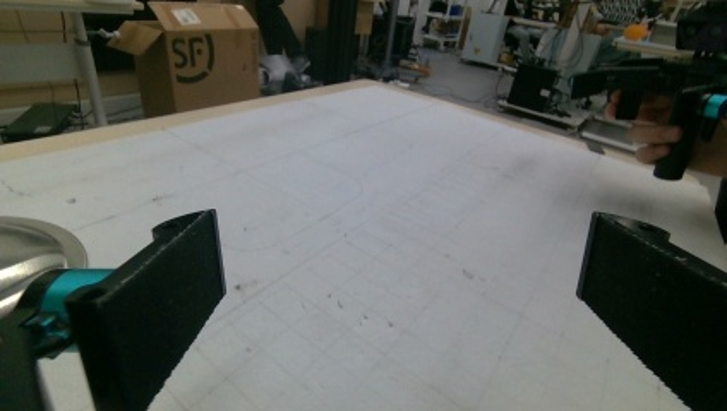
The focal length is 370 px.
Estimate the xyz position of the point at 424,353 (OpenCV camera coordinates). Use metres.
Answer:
(0.032, 0.077, 0.193)

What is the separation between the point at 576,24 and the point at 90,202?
371.3 centimetres

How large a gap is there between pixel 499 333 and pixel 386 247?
9.3 centimetres

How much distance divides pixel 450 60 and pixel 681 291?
551.3 cm

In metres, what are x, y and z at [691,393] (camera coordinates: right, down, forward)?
(0.056, 0.032, 0.064)

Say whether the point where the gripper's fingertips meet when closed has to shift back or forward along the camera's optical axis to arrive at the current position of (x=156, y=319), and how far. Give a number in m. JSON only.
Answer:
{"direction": "back", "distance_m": 0.051}

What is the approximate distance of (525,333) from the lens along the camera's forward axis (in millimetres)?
214

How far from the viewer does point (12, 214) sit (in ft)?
0.80

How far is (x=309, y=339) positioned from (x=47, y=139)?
0.33 m

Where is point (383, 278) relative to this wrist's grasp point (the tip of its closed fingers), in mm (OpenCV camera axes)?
(3, 39, 126)

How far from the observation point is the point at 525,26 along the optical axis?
4.83 meters

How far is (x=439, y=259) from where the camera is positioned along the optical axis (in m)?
0.26

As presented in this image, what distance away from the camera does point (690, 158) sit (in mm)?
349

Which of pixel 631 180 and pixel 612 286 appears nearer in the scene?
pixel 612 286

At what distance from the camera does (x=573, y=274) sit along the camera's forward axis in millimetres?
269

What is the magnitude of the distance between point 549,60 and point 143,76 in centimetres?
303.7

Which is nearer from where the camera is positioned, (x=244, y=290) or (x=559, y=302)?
(x=244, y=290)

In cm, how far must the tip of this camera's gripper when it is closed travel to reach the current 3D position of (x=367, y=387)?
9.8

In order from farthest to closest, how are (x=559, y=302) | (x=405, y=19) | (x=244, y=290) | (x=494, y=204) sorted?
(x=405, y=19) > (x=494, y=204) > (x=559, y=302) > (x=244, y=290)

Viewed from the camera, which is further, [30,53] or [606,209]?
[30,53]

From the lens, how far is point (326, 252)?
255 millimetres

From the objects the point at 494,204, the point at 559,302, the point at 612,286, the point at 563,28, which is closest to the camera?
the point at 612,286

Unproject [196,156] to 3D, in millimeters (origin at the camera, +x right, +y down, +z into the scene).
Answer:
(-159, -46, 352)

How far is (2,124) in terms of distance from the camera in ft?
5.70

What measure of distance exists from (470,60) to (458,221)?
542.7cm

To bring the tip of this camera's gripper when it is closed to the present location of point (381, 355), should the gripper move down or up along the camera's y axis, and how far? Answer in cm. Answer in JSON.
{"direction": "down", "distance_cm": 6.9}

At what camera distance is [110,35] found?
1584 mm
